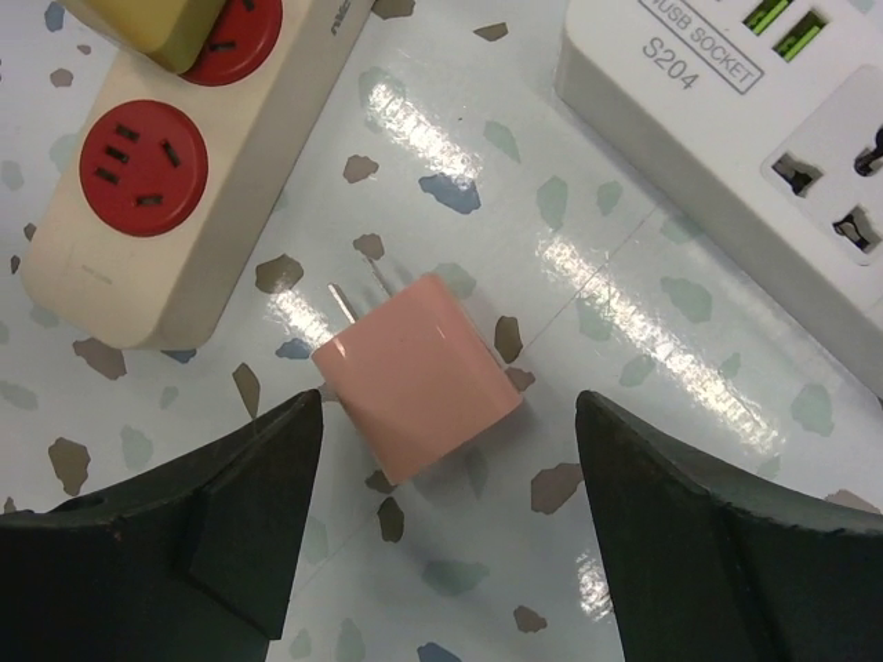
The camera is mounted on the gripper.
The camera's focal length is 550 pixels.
Pushing it away from the image centre, which direction does the cream power strip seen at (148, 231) go: right or left?

Left.

Scanning sideways across the image, starting from which edge, left or right, would the yellow plug turn up sooner?

Left.

